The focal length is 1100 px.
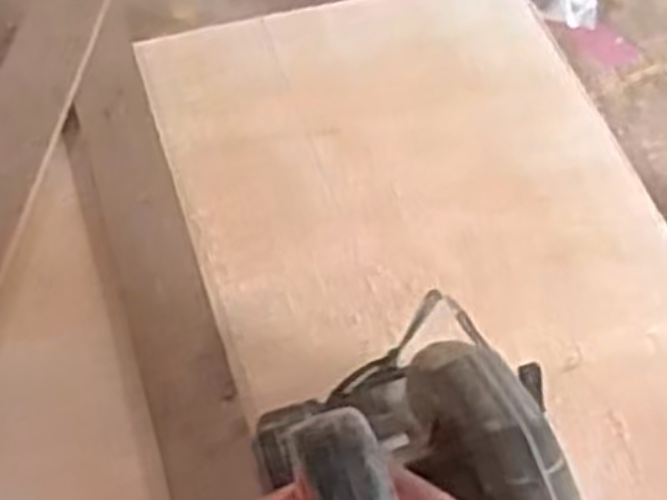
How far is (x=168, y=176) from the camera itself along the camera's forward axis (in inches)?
29.91

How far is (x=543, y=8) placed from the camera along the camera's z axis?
91.1 cm

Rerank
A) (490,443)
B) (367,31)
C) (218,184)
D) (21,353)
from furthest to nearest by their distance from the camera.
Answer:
1. (367,31)
2. (218,184)
3. (21,353)
4. (490,443)

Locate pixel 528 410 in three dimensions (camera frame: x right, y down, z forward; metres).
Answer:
(0.084, 0.068, 0.475)

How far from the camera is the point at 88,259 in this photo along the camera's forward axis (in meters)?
0.726

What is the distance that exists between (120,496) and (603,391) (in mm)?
293

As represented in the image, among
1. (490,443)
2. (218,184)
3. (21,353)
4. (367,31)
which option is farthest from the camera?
(367,31)

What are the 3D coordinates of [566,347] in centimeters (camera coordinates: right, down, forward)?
(14.5, 6.0, 68.8)

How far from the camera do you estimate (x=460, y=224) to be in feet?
2.431

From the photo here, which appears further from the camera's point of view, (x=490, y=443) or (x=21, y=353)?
(x=21, y=353)

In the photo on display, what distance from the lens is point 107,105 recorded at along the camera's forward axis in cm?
79.4

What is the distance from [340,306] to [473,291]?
8.7cm

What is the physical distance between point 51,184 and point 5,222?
0.045 metres

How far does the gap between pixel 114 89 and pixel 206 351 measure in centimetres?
22.9

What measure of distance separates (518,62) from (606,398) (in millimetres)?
281

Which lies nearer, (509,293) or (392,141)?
(509,293)

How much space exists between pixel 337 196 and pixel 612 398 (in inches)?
8.97

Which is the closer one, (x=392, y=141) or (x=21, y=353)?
(x=21, y=353)

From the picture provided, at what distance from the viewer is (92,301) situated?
706mm

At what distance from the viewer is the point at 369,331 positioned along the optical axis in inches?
27.75

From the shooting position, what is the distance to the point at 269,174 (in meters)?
0.770

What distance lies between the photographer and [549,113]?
0.802 m

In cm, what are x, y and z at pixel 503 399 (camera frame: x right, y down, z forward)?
(7.3, 6.4, 47.6)
